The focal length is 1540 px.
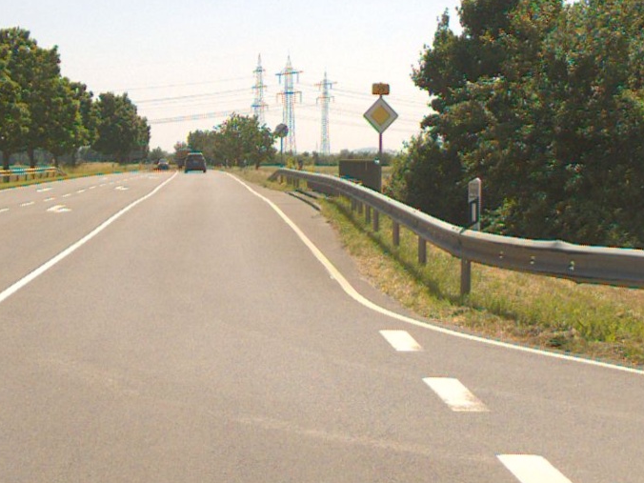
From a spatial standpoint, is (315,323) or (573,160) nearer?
(315,323)

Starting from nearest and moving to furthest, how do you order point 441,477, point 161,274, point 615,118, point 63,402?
point 441,477 < point 63,402 < point 161,274 < point 615,118

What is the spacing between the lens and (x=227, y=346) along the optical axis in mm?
12812

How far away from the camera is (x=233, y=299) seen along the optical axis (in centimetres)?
1685

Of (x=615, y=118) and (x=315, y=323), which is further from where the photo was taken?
(x=615, y=118)

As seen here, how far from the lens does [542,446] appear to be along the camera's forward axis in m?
8.57

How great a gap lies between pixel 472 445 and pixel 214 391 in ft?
8.28

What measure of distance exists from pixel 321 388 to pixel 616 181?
27140 millimetres

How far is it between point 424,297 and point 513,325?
2516 millimetres

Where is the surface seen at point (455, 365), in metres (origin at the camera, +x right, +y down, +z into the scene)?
(1.00, 0.89, 11.83)

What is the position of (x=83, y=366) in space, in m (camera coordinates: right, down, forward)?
(-1.78, 0.89, 11.42)

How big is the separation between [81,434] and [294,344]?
451 centimetres

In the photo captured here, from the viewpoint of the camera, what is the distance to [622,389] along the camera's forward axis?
10971mm

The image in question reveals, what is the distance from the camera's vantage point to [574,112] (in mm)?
37244

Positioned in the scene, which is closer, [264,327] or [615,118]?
[264,327]

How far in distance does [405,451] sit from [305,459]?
647mm

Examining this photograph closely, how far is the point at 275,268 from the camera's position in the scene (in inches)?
833

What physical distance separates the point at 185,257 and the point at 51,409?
13666 mm

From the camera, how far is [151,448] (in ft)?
27.2

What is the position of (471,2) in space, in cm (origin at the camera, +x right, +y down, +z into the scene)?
(530, -814, 5500)

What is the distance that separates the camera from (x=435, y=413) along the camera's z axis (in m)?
9.50

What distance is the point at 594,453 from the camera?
27.3 feet

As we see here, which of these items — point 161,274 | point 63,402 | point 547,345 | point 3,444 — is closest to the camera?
point 3,444
